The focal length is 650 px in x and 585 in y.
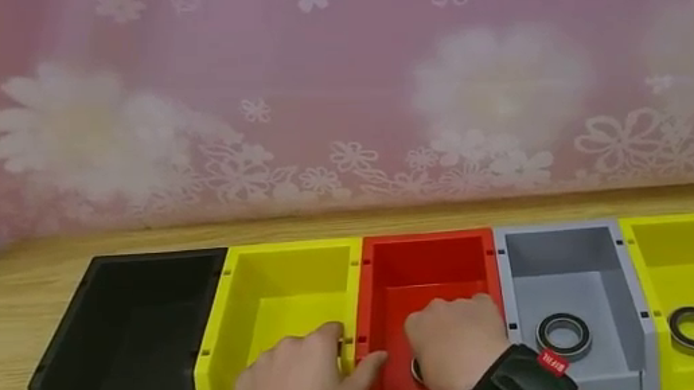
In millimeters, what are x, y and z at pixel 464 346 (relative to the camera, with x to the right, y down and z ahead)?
(82, 118, 453)

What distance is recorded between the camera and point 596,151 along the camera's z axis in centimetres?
64.1

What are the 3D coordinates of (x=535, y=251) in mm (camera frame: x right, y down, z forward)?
(179, 61, 602)

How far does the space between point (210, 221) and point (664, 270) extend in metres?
0.506

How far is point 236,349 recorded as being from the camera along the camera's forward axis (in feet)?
2.005

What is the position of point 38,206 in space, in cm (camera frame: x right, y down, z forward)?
(-30.8, 1.2, 77.0)

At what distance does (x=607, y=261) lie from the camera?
60.6 centimetres

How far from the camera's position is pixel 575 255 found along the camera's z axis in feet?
1.986

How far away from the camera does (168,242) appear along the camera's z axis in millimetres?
785

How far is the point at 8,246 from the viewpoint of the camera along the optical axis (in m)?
0.811

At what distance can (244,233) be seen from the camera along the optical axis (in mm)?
766

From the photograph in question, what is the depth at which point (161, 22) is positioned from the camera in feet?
1.926

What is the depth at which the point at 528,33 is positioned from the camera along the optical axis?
54.5 centimetres
